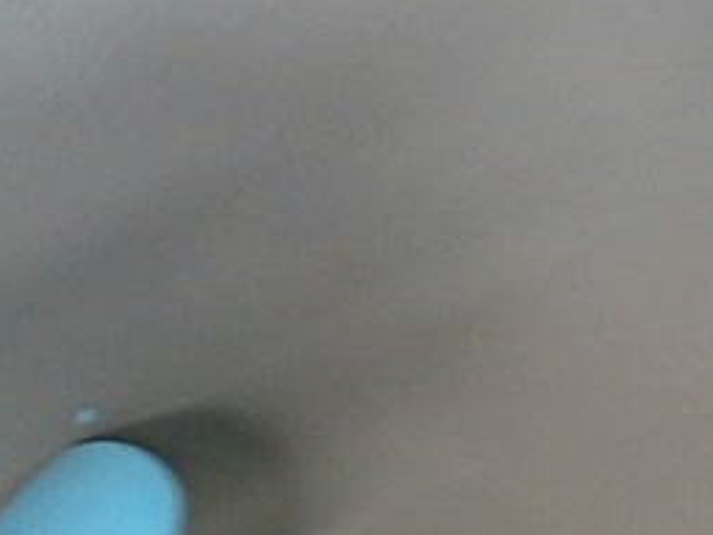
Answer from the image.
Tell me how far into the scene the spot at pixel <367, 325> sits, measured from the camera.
Approximately 404 mm.
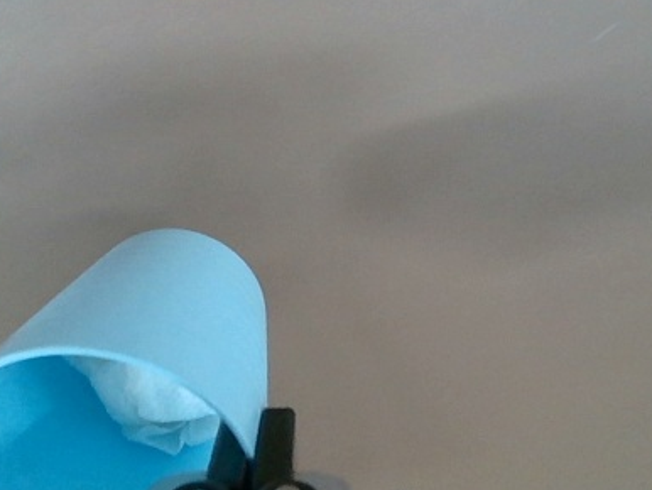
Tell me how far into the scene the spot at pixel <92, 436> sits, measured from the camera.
Approximately 199 mm.
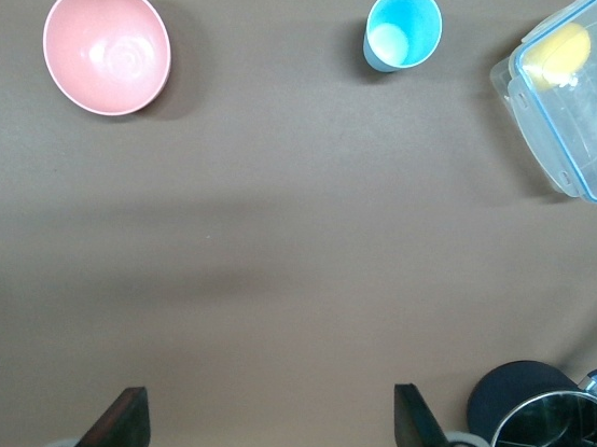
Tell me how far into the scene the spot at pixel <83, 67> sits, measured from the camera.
Approximately 480 mm.
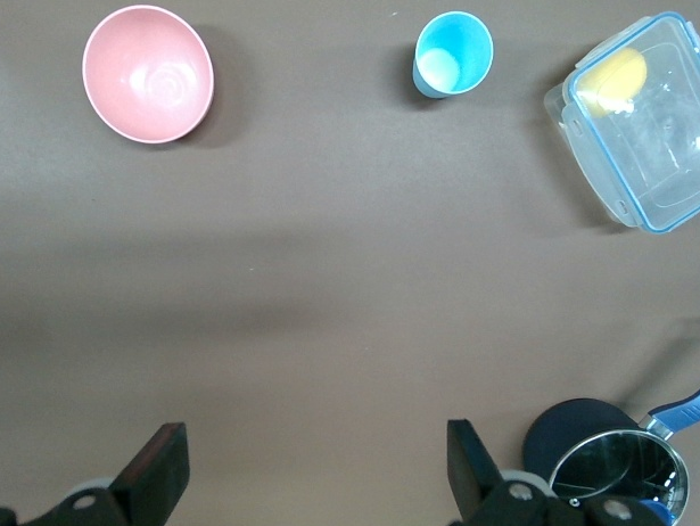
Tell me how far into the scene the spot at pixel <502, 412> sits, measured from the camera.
Approximately 593 mm.
